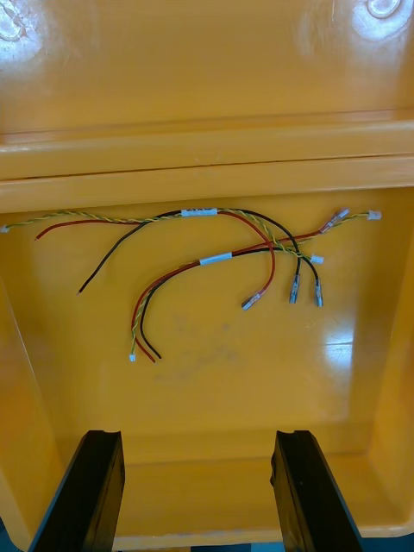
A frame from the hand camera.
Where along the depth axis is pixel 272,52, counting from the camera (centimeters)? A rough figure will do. 19
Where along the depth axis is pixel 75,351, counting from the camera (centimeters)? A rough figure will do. 28
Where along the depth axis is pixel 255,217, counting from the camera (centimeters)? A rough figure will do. 23
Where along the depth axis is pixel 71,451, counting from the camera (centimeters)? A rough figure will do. 33
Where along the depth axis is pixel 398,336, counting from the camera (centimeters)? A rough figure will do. 27
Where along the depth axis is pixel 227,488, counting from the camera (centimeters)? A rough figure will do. 31
